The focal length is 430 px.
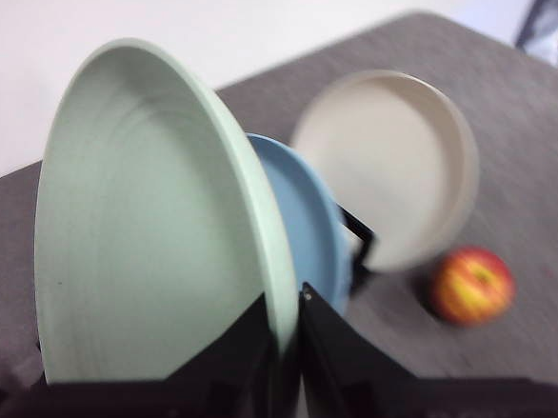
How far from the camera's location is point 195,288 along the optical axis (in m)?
0.172

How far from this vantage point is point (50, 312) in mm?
231

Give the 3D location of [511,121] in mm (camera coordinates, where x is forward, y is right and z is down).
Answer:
(670, 363, -137)

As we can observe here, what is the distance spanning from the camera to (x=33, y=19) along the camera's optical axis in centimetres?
49.0

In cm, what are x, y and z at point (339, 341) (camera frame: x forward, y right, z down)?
(9.3, 1.3, 2.9)

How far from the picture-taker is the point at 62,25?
1.683 ft

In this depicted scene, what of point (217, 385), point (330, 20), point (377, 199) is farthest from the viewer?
point (330, 20)

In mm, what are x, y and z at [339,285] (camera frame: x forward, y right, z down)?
(297, 42, 53)

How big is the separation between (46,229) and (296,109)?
1.656 ft

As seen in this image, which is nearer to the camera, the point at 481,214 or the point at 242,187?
the point at 242,187

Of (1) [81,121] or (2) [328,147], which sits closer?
(1) [81,121]

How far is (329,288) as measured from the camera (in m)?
0.304

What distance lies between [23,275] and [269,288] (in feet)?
1.504

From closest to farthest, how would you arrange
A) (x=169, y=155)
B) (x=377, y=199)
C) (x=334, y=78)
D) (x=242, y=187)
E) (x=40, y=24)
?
(x=242, y=187), (x=169, y=155), (x=377, y=199), (x=40, y=24), (x=334, y=78)

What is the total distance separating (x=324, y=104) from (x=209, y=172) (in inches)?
12.50

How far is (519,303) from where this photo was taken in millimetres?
453

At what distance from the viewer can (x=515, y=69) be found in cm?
78.1

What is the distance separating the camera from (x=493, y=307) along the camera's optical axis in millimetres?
393

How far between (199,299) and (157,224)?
0.133 ft

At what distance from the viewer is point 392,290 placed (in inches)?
18.14

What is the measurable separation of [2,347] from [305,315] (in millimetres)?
421

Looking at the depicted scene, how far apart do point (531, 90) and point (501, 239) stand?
367 mm
